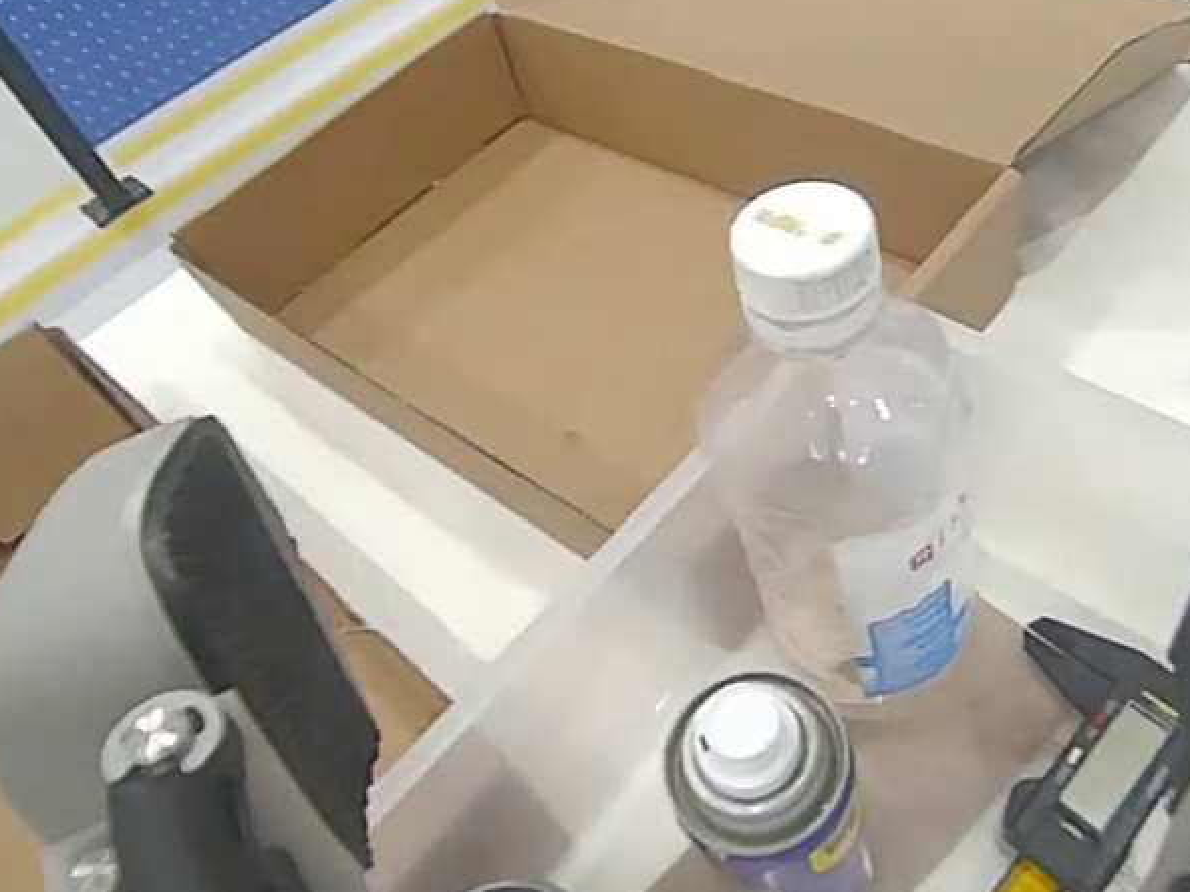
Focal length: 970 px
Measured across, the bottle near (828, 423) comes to 62 mm.
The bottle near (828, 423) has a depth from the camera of 219 mm.
